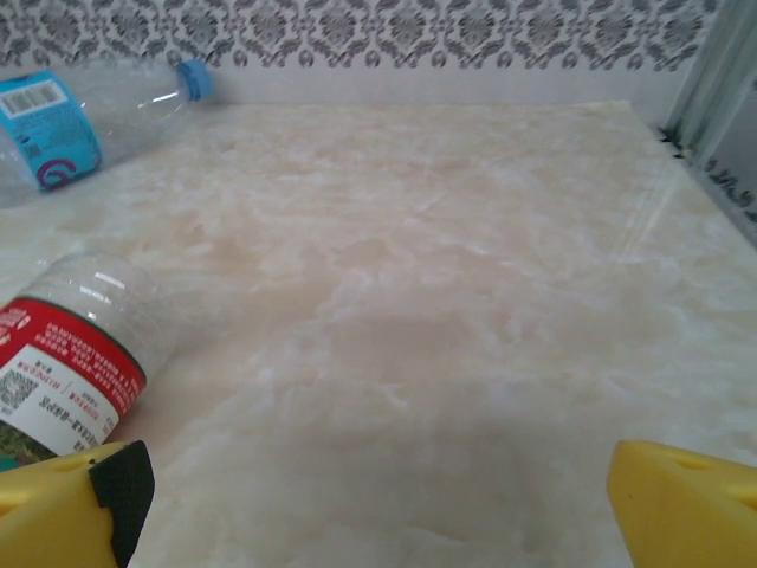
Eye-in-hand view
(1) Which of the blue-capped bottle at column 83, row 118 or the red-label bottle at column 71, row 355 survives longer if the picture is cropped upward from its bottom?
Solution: The blue-capped bottle
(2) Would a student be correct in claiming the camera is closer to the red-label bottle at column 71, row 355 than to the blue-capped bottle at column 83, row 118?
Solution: Yes
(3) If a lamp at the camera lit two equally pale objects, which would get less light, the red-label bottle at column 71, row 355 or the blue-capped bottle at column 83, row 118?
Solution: The blue-capped bottle
